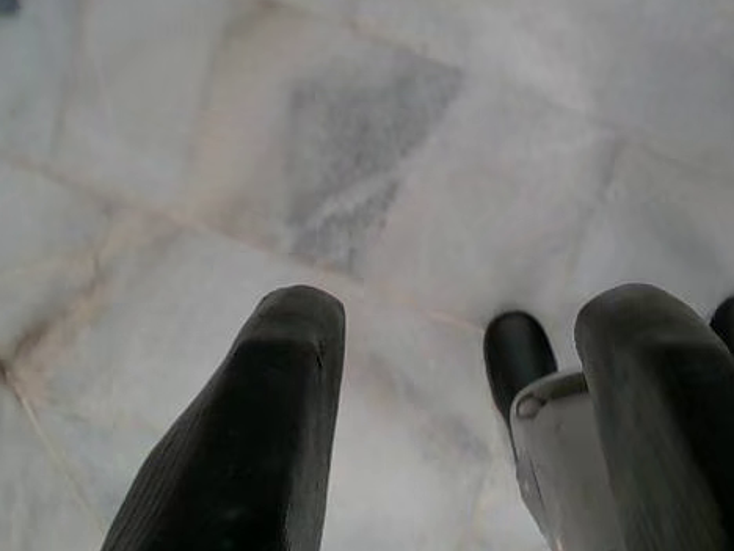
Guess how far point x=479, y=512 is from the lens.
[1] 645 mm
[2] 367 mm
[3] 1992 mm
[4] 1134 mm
[1]
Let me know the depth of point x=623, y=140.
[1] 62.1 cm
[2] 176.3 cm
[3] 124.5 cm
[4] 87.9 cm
[1]
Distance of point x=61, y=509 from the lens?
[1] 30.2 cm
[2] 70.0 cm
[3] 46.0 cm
[2]
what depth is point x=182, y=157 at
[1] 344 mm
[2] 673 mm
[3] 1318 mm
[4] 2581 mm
[2]
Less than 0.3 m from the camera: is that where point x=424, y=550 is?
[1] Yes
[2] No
[2]
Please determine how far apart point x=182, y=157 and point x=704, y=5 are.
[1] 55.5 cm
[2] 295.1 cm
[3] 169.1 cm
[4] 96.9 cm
[1]
